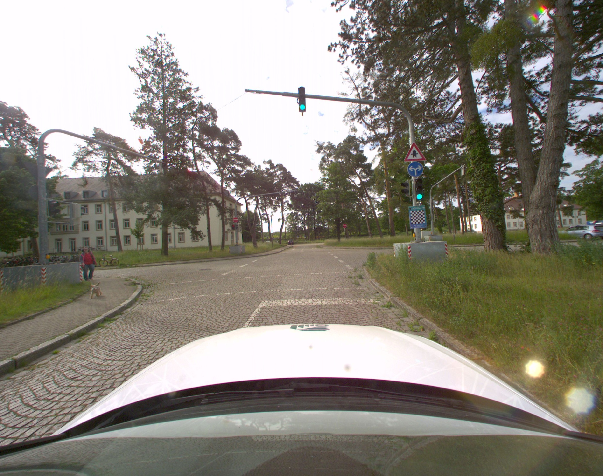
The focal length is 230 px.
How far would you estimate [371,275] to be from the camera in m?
8.03

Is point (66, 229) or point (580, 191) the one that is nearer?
point (66, 229)

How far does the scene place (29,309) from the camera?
596 centimetres

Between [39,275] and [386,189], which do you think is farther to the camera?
[386,189]

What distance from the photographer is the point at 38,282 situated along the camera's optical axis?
811 cm

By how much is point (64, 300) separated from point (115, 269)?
13.5 meters

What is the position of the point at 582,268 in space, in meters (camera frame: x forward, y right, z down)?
(5.40, 6.64, 0.72)

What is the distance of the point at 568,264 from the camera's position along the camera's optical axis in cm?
554

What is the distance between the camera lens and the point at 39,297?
6878 millimetres

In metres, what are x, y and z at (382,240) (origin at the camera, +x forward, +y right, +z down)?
(30.33, 10.62, 0.23)

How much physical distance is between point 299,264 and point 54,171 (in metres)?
11.4

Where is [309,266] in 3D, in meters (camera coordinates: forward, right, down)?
(12.32, 0.45, 1.49)

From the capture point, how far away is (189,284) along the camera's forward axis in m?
9.67

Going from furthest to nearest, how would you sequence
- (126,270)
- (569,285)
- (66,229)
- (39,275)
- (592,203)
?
(592,203) → (66,229) → (126,270) → (39,275) → (569,285)

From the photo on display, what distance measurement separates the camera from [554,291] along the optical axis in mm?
4268

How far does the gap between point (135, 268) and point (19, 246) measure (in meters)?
15.9

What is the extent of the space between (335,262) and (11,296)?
1201 centimetres

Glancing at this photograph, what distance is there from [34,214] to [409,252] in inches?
1422

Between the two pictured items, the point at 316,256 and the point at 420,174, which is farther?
the point at 316,256

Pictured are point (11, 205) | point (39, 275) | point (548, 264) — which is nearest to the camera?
point (548, 264)

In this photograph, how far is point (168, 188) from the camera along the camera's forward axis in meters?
25.6

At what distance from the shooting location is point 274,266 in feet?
43.9

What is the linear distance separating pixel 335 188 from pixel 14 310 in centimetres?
3751
